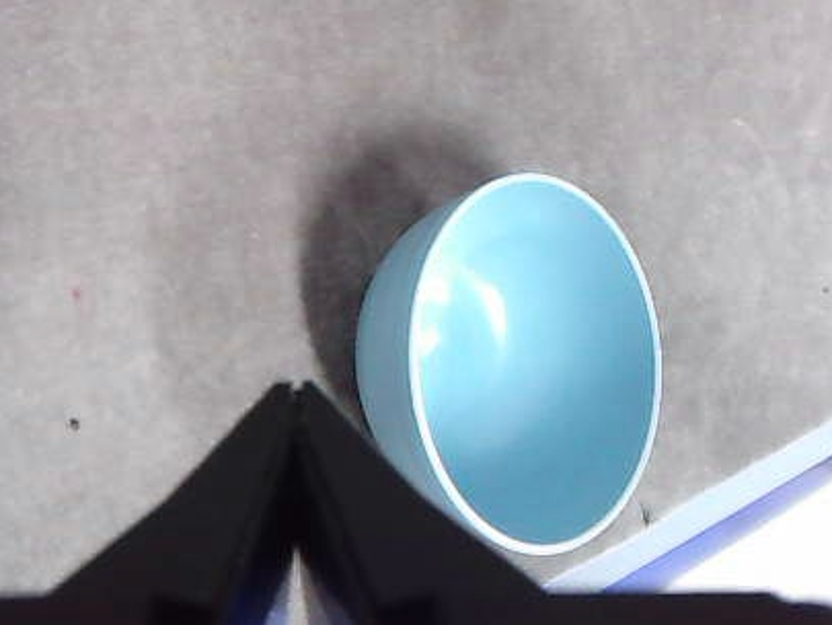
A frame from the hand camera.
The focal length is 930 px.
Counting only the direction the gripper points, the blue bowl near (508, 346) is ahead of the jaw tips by 8.3 in.
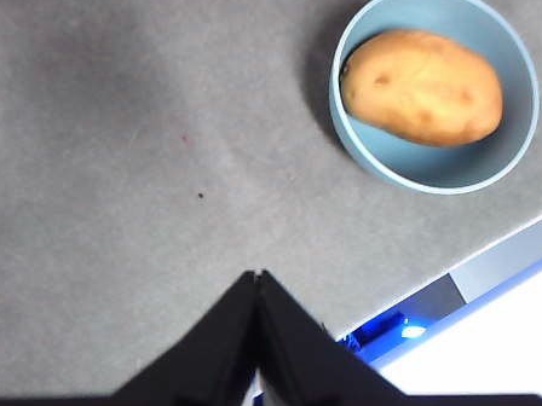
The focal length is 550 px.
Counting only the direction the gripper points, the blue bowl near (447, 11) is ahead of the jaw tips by 9.2 in.
